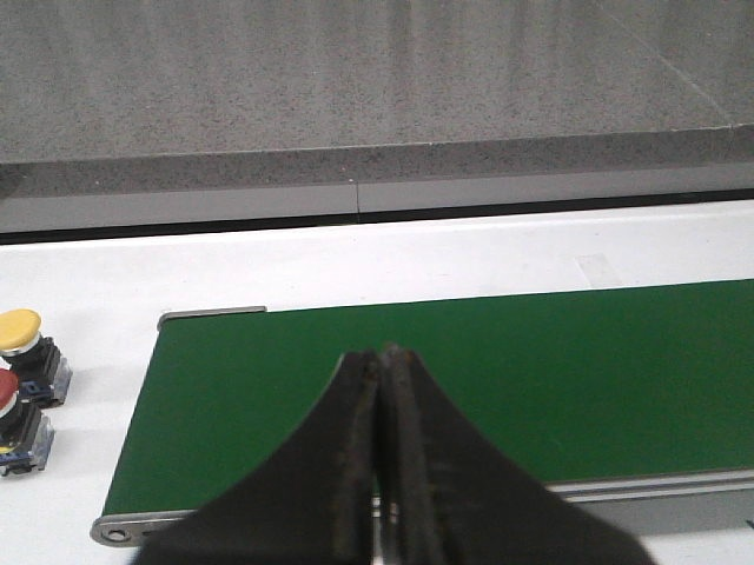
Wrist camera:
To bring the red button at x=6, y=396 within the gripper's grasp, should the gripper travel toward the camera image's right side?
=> no
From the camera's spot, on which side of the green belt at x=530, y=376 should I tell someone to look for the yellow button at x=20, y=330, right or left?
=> left
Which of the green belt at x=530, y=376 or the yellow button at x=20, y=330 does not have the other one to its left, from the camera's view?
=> the yellow button
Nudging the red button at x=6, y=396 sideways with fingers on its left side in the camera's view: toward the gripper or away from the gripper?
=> toward the gripper
